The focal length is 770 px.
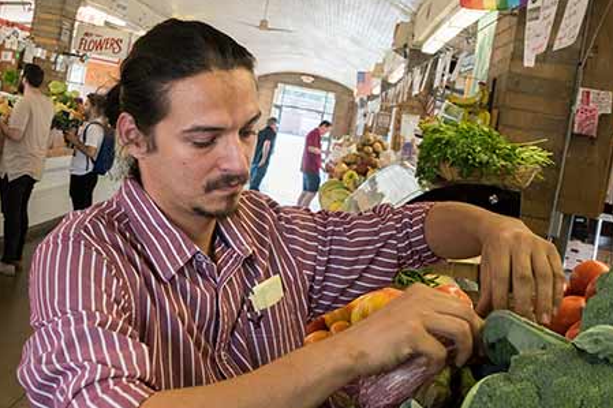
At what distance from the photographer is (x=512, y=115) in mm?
5204

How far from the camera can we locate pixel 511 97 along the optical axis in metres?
5.21

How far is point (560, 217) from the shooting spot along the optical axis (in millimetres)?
5324

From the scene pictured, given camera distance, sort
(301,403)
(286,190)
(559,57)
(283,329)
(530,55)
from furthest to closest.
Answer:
(286,190), (559,57), (530,55), (283,329), (301,403)

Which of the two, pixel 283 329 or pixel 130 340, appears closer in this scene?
pixel 130 340

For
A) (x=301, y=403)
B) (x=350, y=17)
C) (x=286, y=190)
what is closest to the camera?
(x=301, y=403)

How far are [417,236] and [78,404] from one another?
1.02 meters

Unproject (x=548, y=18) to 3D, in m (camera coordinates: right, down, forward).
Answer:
(1.23, -0.94, 4.02)

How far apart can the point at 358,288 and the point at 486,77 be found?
4.53 meters

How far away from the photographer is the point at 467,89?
628cm

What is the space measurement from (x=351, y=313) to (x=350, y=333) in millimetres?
901

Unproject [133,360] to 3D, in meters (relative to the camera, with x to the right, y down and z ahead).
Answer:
(-0.22, 0.20, 0.98)

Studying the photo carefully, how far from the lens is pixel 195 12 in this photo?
744 inches

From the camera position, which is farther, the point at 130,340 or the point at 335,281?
the point at 335,281

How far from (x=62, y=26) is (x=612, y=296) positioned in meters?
12.8

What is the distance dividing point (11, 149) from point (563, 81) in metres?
4.56

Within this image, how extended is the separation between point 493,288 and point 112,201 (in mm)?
710

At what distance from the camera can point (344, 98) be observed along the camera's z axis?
31531mm

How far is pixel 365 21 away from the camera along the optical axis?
604 inches

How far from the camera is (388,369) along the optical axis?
3.43 feet

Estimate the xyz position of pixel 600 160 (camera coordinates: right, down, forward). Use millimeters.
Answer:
(1944, -286, 5155)

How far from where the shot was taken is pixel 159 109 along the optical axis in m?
1.35
